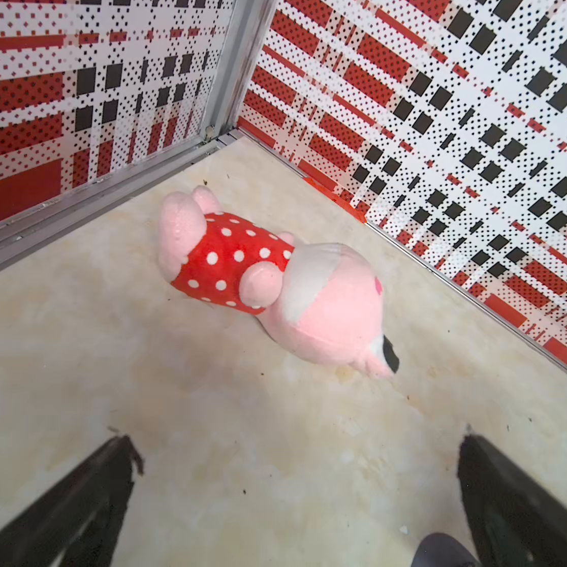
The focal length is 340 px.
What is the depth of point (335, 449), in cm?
25.8
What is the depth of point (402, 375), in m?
0.34
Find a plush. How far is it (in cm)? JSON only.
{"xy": [310, 288], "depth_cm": 24.0}
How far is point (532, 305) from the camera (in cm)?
53.7
